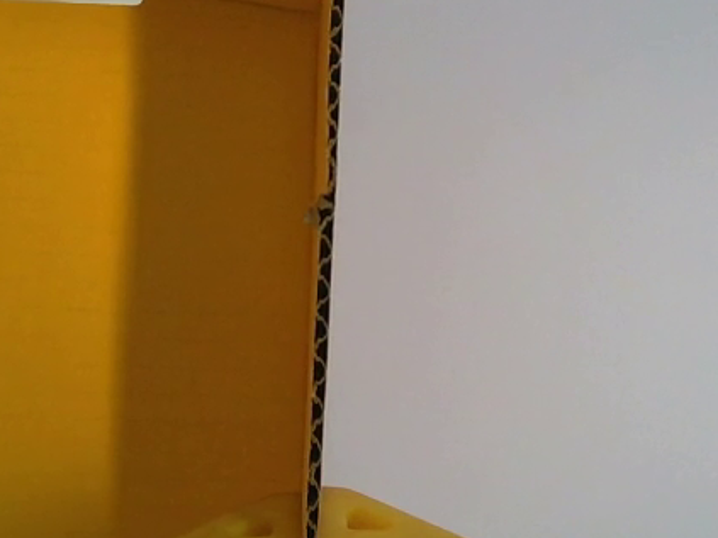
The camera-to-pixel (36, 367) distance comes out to 12.5 centimeters.
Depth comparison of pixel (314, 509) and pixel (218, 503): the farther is pixel (218, 503).
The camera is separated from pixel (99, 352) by 12.6 centimeters.
